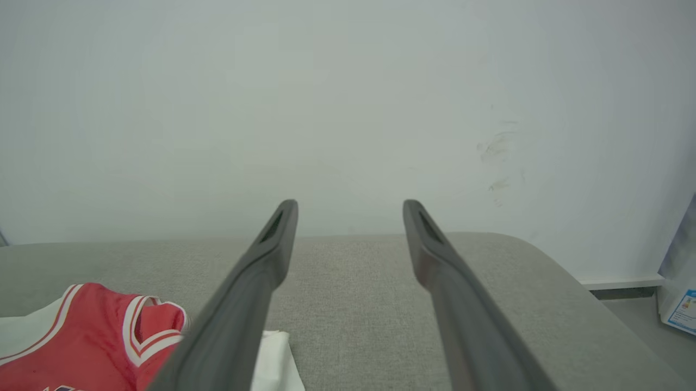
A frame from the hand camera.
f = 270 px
Given the spot at pixel (484, 187) and the spot at pixel (274, 326), return the one farther from the camera.
=> the spot at pixel (484, 187)
What's the as-the-crow-flies distance from the spot at pixel (128, 126) to the spot at pixel (274, 326)? No need to be exact.
=> Somewhere around 0.59 metres.
In terms of distance to the camera, which is greater: the spot at pixel (448, 275) or the spot at pixel (507, 135)?
=> The spot at pixel (507, 135) is the more distant one.
Does the spot at pixel (166, 113) fall at a range of less than 1 metre from the camera?
=> yes
Which one is more in the foreground, the spot at pixel (128, 126) or the spot at pixel (260, 320)?
=> The spot at pixel (260, 320).
